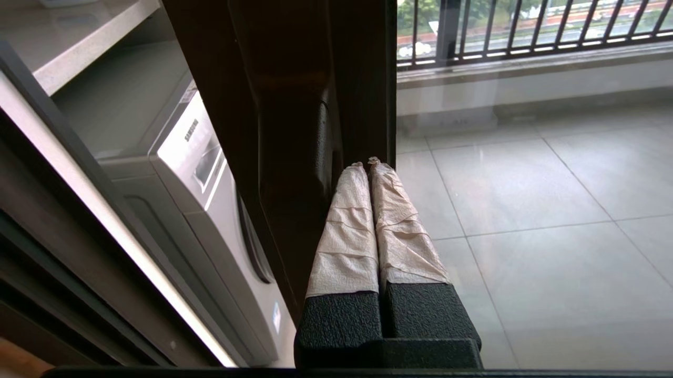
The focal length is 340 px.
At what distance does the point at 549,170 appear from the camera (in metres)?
1.753

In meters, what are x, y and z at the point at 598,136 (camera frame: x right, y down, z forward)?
(1.471, -0.332, 1.890)

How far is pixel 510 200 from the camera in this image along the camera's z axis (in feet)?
5.339

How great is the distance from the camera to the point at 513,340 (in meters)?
1.152

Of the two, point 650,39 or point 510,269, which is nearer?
point 510,269

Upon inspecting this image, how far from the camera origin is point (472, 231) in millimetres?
1511

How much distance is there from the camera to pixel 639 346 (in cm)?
111.8

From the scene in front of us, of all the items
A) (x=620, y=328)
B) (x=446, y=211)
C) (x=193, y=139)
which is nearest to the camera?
(x=193, y=139)

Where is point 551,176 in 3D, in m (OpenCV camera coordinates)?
(1.095, -0.095, 1.722)

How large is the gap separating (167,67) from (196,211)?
14.62 inches

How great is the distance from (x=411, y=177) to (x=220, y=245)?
49.65 inches

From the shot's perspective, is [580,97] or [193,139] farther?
[580,97]

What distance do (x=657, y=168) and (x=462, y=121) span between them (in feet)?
3.161

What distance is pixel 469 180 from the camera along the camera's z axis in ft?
5.686

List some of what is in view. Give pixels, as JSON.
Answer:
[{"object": "black bar handle", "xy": [323, 147]}, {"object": "stile", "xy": [295, 104]}]

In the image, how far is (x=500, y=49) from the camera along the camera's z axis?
2.080 metres

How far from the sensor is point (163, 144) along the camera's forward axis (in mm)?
561

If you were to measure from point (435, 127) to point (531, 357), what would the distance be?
132.9 cm
